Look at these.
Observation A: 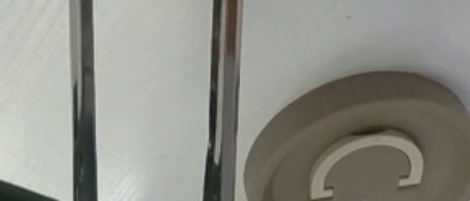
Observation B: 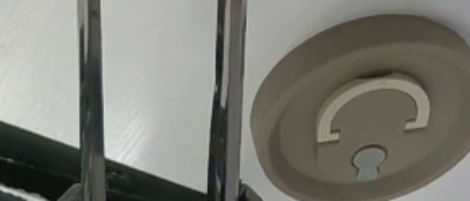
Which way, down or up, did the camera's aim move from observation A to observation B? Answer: Down
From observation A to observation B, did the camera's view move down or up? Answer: Down
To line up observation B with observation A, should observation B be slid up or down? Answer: Down
